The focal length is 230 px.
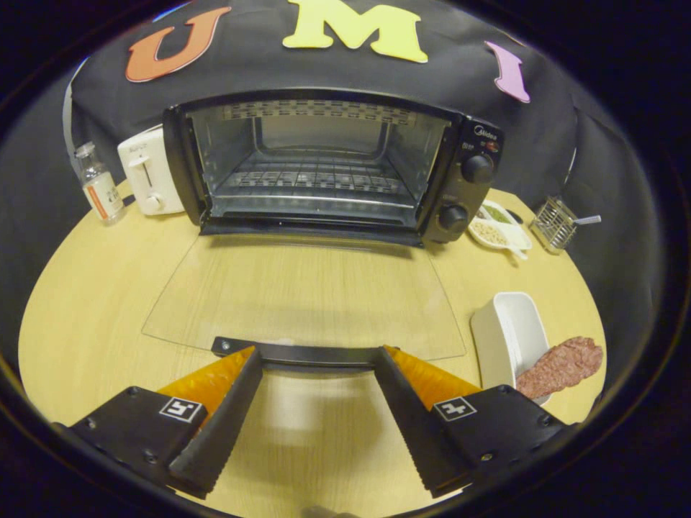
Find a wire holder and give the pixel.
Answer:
(554, 225)

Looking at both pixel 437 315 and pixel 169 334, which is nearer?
pixel 169 334

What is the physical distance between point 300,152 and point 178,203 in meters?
0.24

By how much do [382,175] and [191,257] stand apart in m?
0.31

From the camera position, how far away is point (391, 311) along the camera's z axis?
0.22 metres

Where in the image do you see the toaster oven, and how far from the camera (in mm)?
[332, 168], 358 mm

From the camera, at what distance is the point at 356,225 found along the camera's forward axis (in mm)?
272

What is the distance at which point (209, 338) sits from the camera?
0.17 meters

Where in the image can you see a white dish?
(512, 334)

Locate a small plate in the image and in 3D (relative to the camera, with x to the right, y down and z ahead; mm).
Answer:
[497,229], at (277, -62, 348)

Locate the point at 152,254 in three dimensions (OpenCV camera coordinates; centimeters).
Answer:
(-25.7, -0.8, 23.2)

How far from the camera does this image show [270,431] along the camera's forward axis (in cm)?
11.8

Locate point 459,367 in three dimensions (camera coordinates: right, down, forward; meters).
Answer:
(0.113, 0.116, 0.178)

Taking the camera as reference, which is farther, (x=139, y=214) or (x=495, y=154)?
(x=139, y=214)

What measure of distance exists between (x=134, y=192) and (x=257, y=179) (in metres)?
0.22

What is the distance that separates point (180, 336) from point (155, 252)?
0.15 meters

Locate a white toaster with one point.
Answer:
[150,173]

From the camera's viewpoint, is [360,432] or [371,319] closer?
[360,432]

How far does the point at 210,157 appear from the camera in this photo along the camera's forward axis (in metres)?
0.21

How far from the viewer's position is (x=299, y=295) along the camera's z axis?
0.22m

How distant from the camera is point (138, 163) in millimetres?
194

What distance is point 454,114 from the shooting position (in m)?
0.16

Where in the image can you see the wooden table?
(91, 302)
